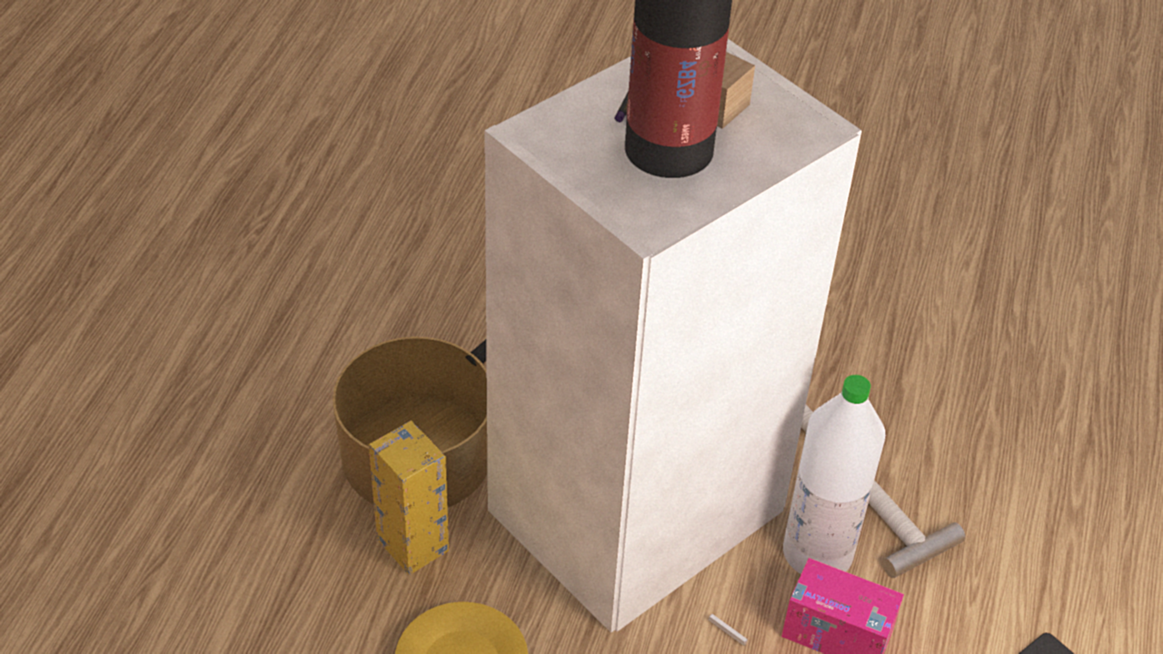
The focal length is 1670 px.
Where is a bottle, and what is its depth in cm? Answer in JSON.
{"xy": [835, 479], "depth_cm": 190.0}
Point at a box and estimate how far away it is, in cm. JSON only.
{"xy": [410, 497], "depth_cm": 192.0}
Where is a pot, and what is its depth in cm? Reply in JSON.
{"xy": [421, 396], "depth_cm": 221.5}
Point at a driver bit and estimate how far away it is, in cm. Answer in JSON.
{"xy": [728, 629], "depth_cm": 197.7}
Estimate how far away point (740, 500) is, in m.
2.00
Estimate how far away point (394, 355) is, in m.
2.15
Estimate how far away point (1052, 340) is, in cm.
233.5
